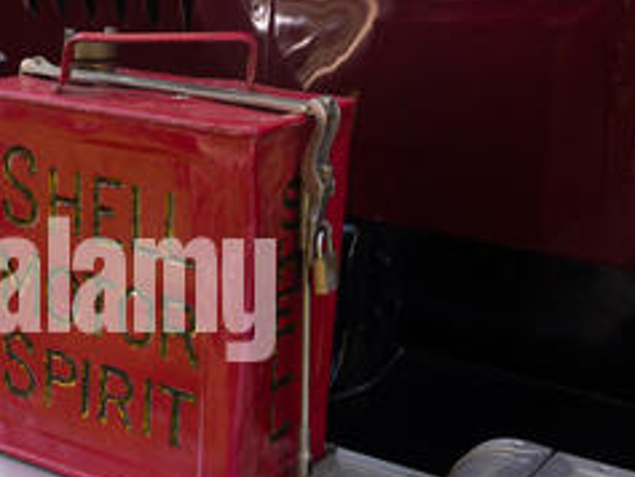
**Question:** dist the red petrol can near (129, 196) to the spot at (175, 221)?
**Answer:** roughly 1.4 inches

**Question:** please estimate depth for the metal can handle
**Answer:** Roughly 43.1 inches.

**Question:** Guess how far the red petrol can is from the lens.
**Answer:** 43.3 inches, roughly.

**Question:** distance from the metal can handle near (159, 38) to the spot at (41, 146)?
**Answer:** Approximately 4.2 inches.

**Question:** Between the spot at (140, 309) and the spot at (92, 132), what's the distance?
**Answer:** About 4.5 inches.

